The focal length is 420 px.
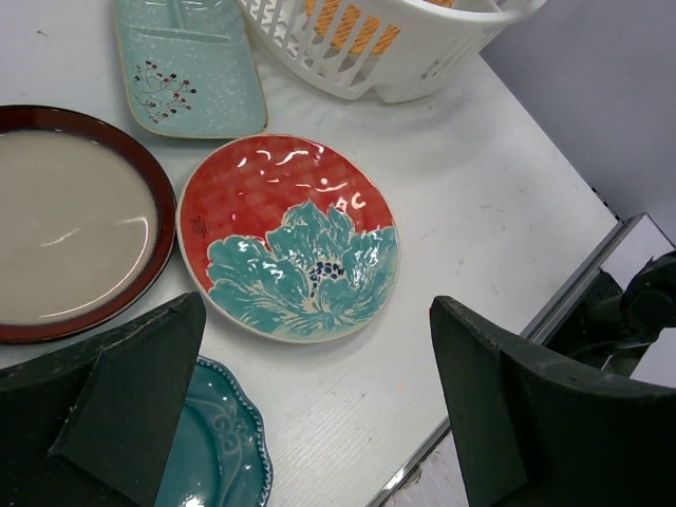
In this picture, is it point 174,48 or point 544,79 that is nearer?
point 174,48

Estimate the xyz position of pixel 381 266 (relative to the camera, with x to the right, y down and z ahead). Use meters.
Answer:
(0.052, 0.009, 0.417)

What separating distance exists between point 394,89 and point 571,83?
0.347m

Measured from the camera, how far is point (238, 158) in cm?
40.0

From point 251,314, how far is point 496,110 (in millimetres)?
516

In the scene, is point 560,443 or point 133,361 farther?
point 133,361

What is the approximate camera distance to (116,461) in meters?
0.092

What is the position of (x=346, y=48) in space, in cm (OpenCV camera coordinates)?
(1.8, -22.7, 44.6)

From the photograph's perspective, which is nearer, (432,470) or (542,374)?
(542,374)

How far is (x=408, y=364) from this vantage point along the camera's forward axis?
0.407 m

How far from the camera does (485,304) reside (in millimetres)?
476

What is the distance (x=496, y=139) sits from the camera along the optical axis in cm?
60.8

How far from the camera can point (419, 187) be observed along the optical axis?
509 mm

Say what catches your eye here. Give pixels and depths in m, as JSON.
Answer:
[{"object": "patterned plate", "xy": [290, 235], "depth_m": 0.405}]

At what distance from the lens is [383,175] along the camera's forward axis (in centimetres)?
49.3

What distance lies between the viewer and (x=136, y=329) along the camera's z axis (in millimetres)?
106

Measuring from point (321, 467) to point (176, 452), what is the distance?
11.6cm

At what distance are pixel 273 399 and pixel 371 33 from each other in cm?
38.0
